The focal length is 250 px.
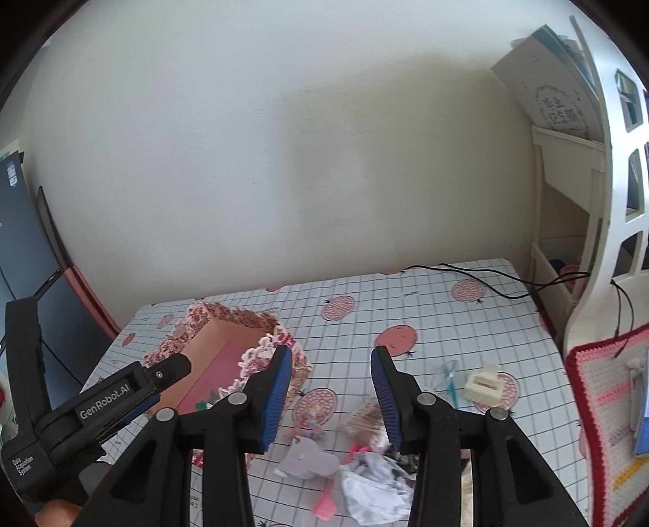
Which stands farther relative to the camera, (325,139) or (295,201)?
(295,201)

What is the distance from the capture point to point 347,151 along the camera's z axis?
1.462ft

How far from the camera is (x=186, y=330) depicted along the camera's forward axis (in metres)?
0.42

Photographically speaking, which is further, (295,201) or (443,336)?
(295,201)

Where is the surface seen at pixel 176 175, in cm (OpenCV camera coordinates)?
(-42.0, -30.6, 54.3)

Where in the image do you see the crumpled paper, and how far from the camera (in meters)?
(375,493), 0.158 meters

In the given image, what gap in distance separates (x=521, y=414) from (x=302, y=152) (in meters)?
0.59

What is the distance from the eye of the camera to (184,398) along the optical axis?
1.315 ft

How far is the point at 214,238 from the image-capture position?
647 mm

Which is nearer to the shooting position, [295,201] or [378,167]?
[378,167]

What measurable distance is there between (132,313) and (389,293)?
138.4cm

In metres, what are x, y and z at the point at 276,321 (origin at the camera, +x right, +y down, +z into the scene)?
(-0.073, 0.049, 0.339)

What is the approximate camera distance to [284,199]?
0.54 metres

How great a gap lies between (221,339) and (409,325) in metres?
0.38

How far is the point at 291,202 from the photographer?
539mm

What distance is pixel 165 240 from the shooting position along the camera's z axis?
2.276ft

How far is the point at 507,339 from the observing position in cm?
31.0

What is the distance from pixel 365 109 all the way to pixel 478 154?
0.786 ft
